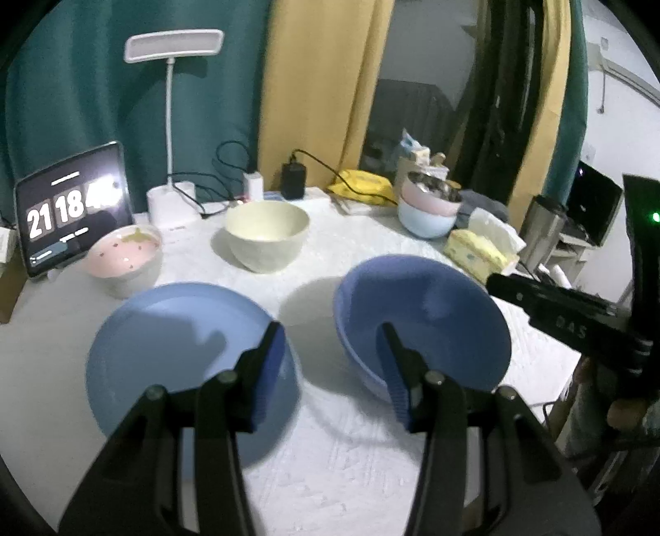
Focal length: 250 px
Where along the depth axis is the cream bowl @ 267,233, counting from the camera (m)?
0.389 metres
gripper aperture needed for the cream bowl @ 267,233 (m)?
0.098 metres
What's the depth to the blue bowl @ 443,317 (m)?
0.258 metres
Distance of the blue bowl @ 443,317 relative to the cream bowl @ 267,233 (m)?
0.281 metres
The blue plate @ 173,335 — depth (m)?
0.219 metres
